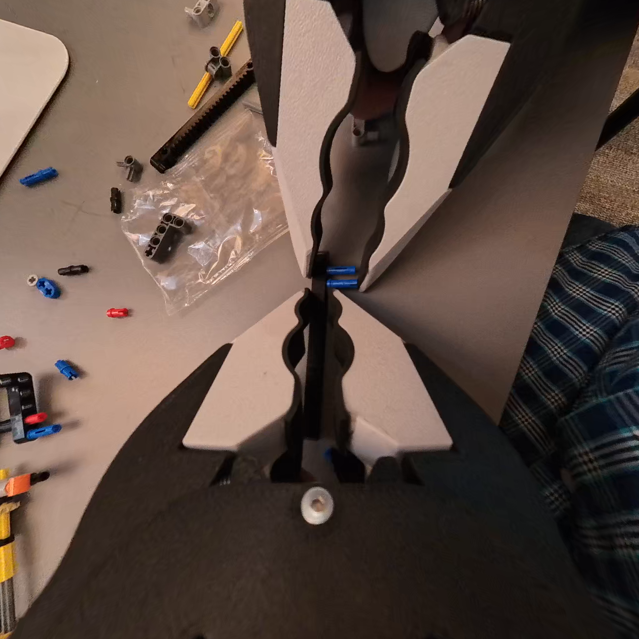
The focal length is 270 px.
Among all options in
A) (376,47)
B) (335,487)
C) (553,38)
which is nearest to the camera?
(335,487)

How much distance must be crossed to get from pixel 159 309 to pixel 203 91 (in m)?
0.15

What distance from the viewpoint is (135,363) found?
0.524ft

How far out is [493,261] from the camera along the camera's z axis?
150 mm

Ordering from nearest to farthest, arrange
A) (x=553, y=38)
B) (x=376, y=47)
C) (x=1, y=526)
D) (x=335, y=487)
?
(x=335, y=487)
(x=553, y=38)
(x=376, y=47)
(x=1, y=526)

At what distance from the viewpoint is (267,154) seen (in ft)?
0.57

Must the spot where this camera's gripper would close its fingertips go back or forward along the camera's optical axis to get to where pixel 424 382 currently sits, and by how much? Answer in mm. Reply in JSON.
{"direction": "back", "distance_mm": 72}

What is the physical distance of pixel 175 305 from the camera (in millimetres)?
163

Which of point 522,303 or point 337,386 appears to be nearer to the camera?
point 337,386

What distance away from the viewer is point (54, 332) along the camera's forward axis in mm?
168

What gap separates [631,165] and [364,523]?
4.518 ft

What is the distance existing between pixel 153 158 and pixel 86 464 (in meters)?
0.19

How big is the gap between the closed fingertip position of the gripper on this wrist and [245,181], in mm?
89

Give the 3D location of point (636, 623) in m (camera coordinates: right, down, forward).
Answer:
(0.095, 0.091, 0.080)

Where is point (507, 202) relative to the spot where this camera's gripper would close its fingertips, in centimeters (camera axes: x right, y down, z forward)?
(10.8, -5.2, 0.2)

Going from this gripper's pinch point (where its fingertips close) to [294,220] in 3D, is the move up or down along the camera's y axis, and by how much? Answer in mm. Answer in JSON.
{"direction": "up", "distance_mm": 30}

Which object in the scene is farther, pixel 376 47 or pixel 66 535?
pixel 66 535

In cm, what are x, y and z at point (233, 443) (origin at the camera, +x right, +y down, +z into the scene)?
(-2.0, 2.9, 6.3)

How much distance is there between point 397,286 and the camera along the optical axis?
153mm

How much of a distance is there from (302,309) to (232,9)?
0.24 metres

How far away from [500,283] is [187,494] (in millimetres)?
167

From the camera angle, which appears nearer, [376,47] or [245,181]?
[376,47]

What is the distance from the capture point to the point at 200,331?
159mm

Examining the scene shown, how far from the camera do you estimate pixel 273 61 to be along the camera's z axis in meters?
0.09

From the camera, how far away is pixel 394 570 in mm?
42

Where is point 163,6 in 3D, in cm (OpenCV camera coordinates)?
(-11.7, -23.5, 20.1)

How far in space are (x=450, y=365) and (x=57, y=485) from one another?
22.9 centimetres
